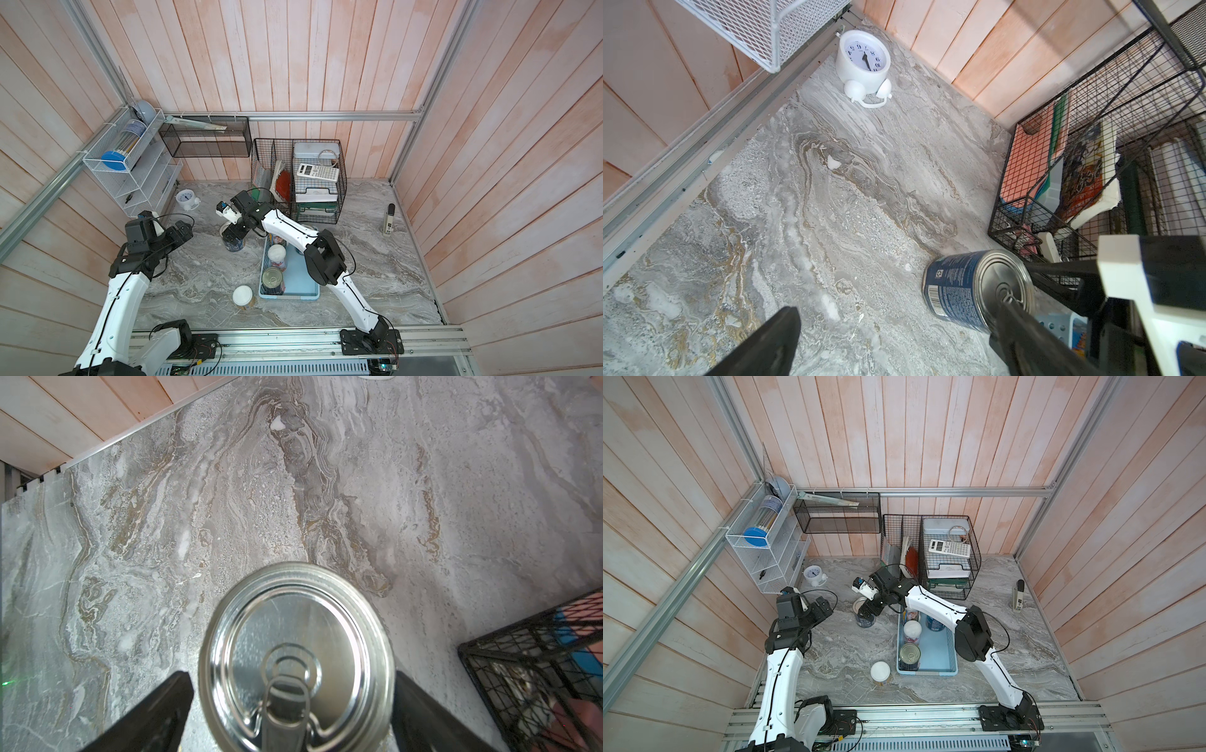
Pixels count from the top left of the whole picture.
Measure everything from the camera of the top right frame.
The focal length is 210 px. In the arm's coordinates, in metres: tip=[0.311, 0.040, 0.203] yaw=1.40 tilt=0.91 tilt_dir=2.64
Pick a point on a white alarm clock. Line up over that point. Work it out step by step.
White alarm clock: at (863, 58)
Going straight down, the gripper lands at: (838, 292)
Gap right in the picture ~ 0.002 m
Gap up in the picture ~ 0.334 m
Picture right, in the arm's axes = (cos(yaw), sin(yaw)) = (cos(1.40), sin(1.40)) = (0.170, 0.985)
Picture up, in the arm's axes = (-sin(yaw), cos(yaw)) = (-0.985, 0.170)
Move = gap right * picture right + gap up * picture up = 0.002 * (0.170, 0.985) + 0.334 * (-0.985, 0.170) = (-0.329, 0.059) m
Target = tip + move = (0.311, 0.040) + (-0.329, 0.059) = (-0.018, 0.099) m
Length of the move = sqrt((-0.329)**2 + 0.059**2) = 0.334 m
Lined up already (within 0.02 m)? 0.334 >= 0.02, so no
